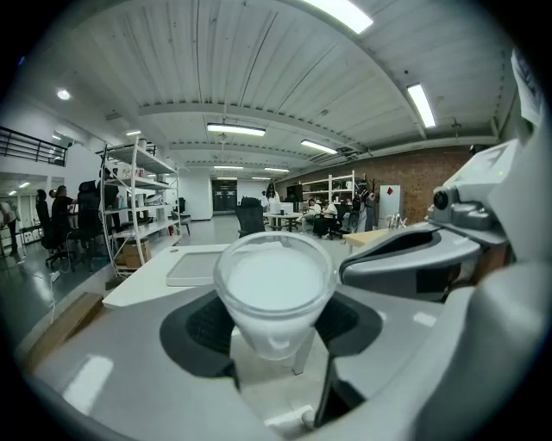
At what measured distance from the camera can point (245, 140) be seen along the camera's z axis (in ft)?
10.898

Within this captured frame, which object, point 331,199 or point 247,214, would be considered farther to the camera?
point 331,199

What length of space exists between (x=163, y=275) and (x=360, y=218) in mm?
3389

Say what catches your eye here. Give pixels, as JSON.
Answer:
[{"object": "cup", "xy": [273, 294]}]

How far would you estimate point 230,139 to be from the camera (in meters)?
3.129

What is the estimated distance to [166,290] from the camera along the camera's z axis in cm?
33.6

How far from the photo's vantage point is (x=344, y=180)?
374.7cm

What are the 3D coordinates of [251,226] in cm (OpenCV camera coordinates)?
(-27.8, 7.4, 167.8)

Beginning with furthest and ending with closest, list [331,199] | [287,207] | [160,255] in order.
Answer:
[331,199] → [287,207] → [160,255]

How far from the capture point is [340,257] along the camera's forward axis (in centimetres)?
213.5

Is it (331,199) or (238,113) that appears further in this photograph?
(331,199)

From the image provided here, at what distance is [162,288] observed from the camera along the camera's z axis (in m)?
0.341

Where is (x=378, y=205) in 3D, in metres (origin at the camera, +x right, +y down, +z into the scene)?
(2.864, -0.435, 2.955)

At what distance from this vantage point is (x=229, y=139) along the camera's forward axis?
317.6 centimetres

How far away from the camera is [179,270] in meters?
0.425

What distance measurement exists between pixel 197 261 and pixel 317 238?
10.318 feet

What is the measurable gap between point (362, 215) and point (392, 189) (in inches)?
48.61

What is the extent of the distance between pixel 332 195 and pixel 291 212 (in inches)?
77.15
